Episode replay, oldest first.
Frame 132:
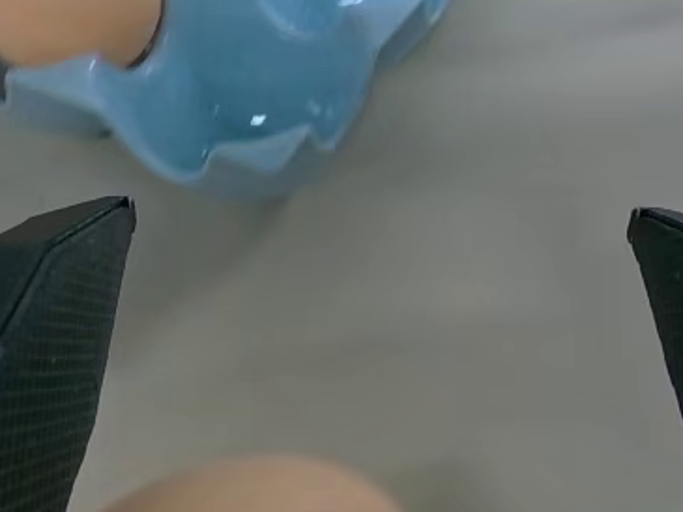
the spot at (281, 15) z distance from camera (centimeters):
15.7
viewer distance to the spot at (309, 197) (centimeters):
15.4
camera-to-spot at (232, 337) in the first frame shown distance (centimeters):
12.8
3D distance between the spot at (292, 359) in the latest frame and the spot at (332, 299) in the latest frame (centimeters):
1.5
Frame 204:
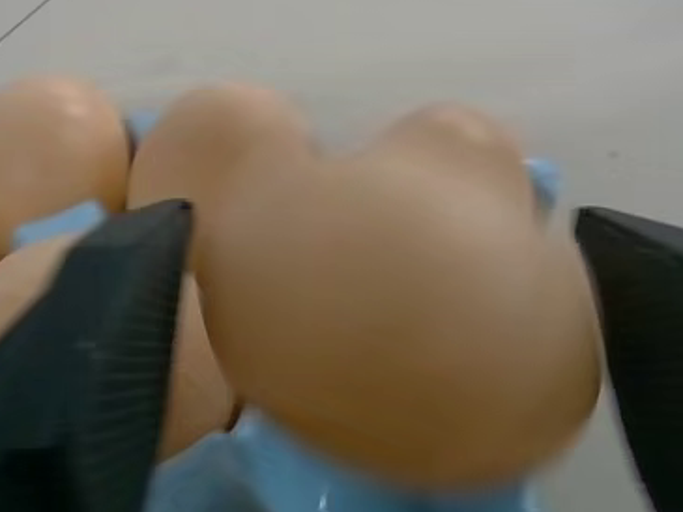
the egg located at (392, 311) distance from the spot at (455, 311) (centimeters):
0.7
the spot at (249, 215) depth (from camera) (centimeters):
8.9
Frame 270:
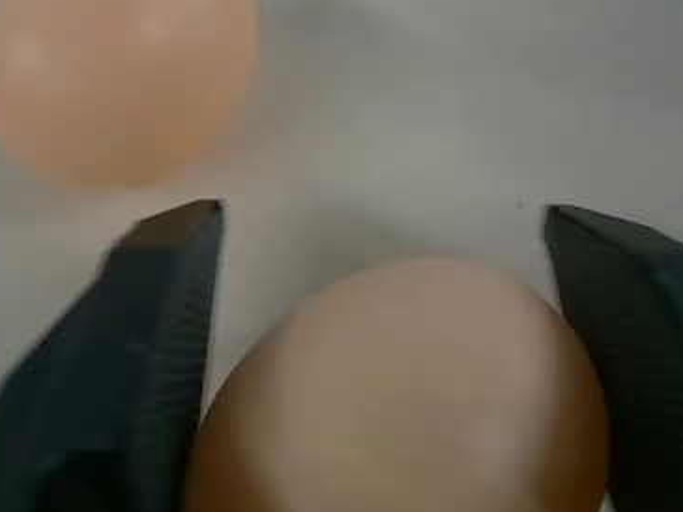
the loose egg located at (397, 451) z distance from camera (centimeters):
7.0
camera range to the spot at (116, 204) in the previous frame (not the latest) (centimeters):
16.9
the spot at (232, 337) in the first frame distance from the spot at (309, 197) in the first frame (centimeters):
3.9
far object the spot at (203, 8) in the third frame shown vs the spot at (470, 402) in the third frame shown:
spot at (203, 8) in the third frame shown
